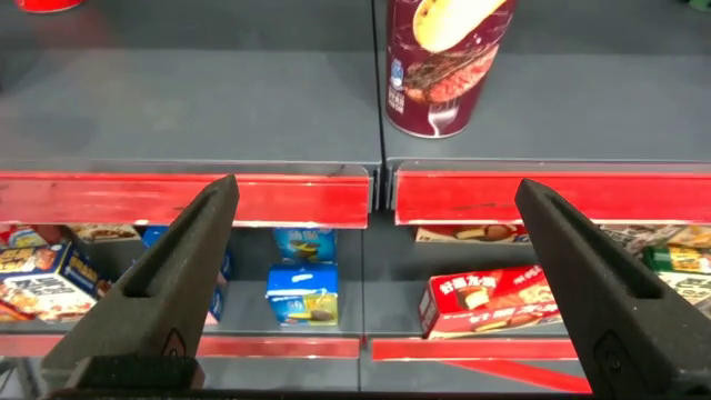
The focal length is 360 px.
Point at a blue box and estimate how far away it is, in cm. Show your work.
Pixel: (302, 283)
Opposite edges: (267, 294), (337, 294)
Size in the image = 337 - 267 = 70 px
Physical size ≈ 9.5 cm
Distance = focal length · physical size / size in the image = 360 · 9.5 / 70 = 48.9 cm
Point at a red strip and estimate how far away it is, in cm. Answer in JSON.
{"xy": [539, 377], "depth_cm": 84.0}
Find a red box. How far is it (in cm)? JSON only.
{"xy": [474, 303], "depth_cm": 50.0}
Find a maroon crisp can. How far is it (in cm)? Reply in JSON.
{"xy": [446, 32], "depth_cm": 20.9}
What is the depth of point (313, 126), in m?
0.276
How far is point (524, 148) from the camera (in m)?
0.261
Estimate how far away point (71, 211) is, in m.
0.263
